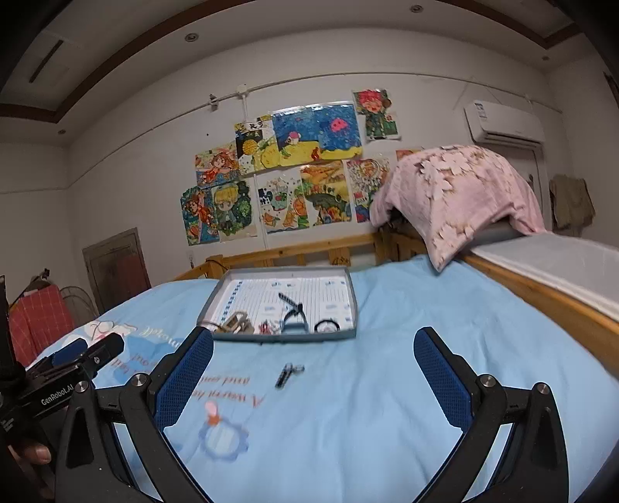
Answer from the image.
(1) what is distance of the point at (270,102) to the camera
Use meters.
Solution: It's about 1.24 m away.
(2) Which one is closer up, the point at (301,100) or the point at (482,319)?
Solution: the point at (482,319)
(3) camera to the point at (354,381) distance pls
Use meters.
Solution: It's 0.29 m away.
(4) Along the viewing direction, how far away is the point at (310,190) in meters?
Solution: 1.36 m or so.
(5) depth of the point at (382,328)
Use meters.
Solution: 0.42 m from the camera.
(6) Please report the distance between the lens and the point at (347,252). Use meters.
Solution: Roughly 1.38 m from the viewpoint.
(7) Estimate, in the real 3D scene, the distance from the point at (354,381) to the point at (310,190). Use meters.
Solution: I'd say 1.22 m.
